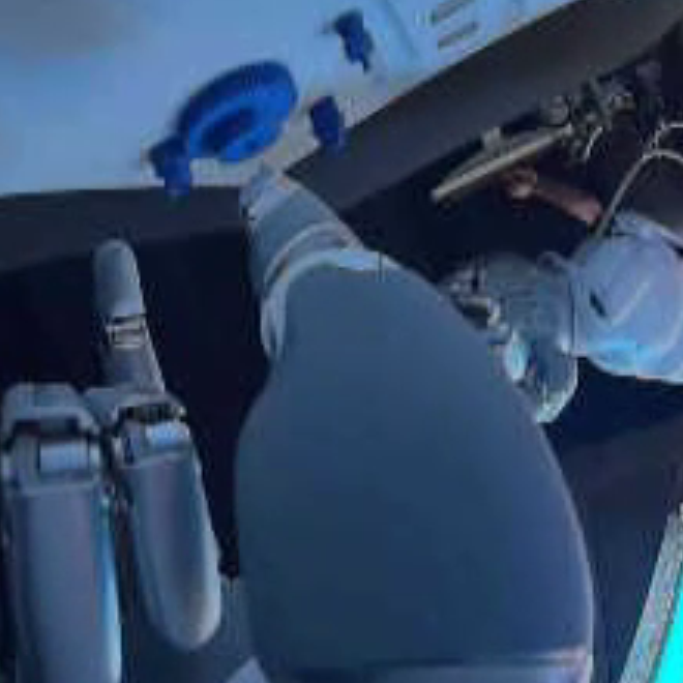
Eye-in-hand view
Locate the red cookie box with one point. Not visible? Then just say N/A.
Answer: N/A
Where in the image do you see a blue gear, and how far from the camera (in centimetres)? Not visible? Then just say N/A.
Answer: x=240, y=113, 18 cm
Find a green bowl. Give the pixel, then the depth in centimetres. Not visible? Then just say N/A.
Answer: N/A
